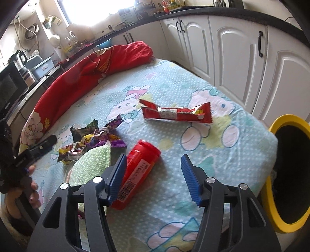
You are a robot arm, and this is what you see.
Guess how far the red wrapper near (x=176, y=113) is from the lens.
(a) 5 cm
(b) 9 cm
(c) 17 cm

(c) 17 cm

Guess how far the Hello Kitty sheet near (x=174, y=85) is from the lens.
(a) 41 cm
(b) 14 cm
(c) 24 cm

(c) 24 cm

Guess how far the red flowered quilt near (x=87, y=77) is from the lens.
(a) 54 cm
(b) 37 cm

(b) 37 cm

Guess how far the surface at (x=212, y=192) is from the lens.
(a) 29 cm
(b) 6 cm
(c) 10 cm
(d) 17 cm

(b) 6 cm

